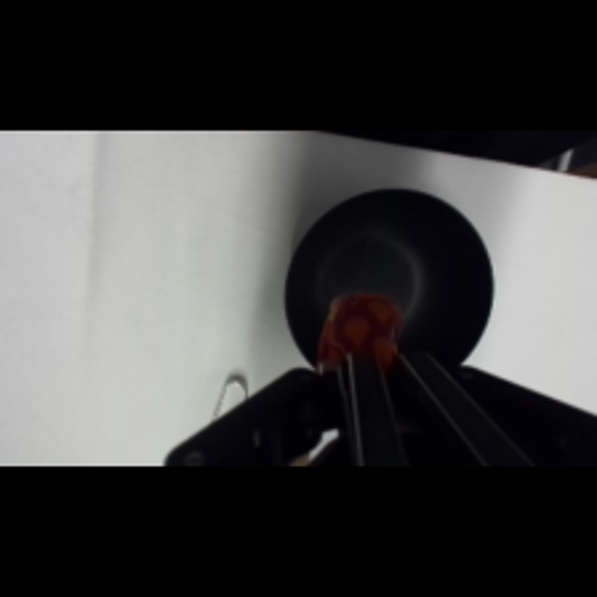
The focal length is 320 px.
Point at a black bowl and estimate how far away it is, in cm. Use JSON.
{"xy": [414, 249], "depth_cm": 31.4}
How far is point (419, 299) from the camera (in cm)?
32.4
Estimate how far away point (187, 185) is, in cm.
30.3
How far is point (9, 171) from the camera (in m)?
0.293
